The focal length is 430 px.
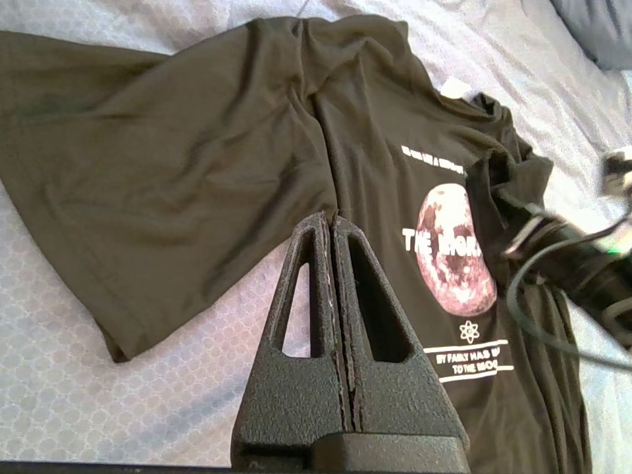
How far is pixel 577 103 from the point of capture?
0.806 metres

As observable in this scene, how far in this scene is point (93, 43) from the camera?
24.2 cm

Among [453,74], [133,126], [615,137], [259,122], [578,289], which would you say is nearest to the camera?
[133,126]

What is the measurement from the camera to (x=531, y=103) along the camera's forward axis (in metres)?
0.672

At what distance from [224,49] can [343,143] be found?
0.122 metres

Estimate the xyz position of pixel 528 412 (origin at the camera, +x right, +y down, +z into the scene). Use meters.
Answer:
(0.222, 0.185, 0.458)

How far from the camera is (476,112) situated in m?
0.516

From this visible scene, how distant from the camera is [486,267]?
1.511 ft

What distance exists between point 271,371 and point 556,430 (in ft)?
1.689

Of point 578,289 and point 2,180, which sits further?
point 578,289

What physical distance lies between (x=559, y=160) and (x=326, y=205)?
1.815 ft

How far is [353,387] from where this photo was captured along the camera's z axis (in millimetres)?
77

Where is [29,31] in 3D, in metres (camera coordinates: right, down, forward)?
(-0.155, -0.111, 0.221)

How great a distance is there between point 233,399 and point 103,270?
0.109 meters

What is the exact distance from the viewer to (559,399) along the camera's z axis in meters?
0.493

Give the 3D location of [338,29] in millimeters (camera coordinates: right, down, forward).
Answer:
(18, -175, 364)

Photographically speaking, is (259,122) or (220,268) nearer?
(220,268)

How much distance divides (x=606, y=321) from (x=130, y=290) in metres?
0.374

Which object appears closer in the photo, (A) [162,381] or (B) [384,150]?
(A) [162,381]

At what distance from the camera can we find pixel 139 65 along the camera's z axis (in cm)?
25.0

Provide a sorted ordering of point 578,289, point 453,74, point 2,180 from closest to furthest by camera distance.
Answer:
point 2,180
point 578,289
point 453,74

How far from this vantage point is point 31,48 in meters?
0.217

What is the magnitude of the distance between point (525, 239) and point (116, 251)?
0.382 m
